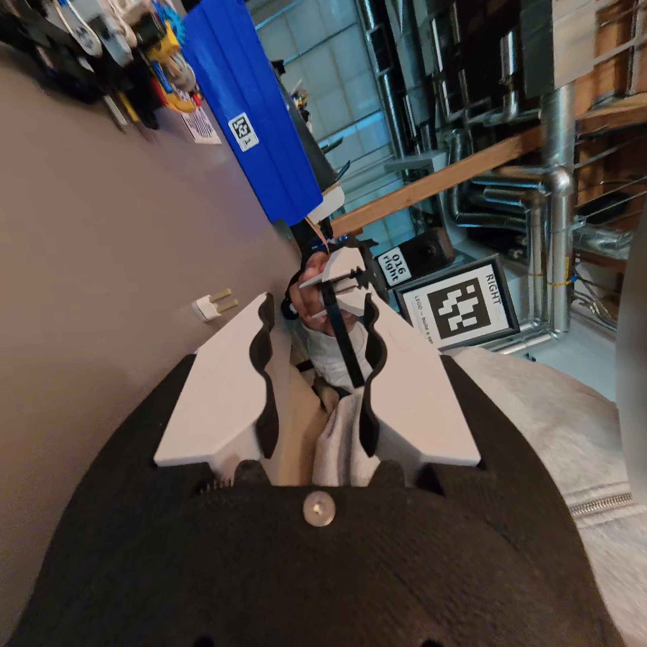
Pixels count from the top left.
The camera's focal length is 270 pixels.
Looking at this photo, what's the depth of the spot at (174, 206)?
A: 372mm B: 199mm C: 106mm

B

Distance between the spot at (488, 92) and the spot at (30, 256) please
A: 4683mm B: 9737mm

A

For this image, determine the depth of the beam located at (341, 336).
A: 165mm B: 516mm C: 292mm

A

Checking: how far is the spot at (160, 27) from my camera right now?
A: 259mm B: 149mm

B

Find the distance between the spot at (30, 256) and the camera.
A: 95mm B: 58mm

A

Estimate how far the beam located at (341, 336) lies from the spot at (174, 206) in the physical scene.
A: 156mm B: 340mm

A

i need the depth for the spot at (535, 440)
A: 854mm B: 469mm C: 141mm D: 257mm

D

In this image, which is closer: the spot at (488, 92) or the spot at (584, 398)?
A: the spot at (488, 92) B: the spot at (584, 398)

B

